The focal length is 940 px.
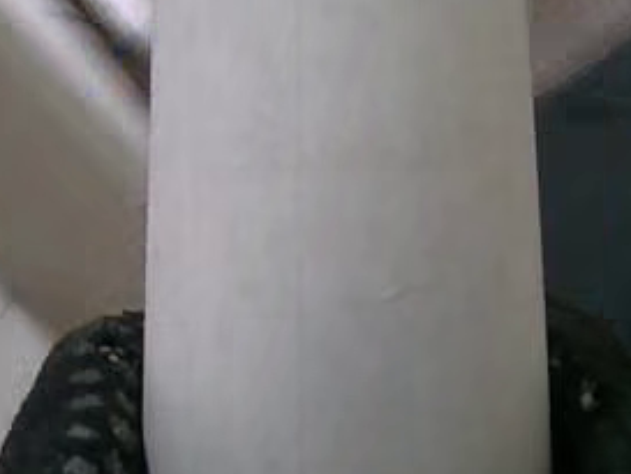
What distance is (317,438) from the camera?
6.6 centimetres

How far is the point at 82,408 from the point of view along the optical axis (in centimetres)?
7.1

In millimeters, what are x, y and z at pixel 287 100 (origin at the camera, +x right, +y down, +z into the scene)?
(-2, -10, 69)

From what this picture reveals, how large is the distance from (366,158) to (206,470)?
0.085ft

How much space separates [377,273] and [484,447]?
1.5cm

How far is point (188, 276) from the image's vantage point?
0.072 meters

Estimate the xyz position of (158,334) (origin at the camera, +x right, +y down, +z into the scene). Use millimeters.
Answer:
(-13, 8, 74)

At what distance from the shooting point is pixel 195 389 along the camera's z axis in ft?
0.229

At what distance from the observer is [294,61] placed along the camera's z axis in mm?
70

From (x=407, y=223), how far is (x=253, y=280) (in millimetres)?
12

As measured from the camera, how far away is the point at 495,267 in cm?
7.1

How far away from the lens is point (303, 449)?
6.6 cm

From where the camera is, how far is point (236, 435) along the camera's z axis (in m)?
0.067

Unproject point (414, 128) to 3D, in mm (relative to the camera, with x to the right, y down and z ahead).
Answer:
(7, -8, 69)

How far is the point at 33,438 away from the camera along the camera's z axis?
6.8 cm
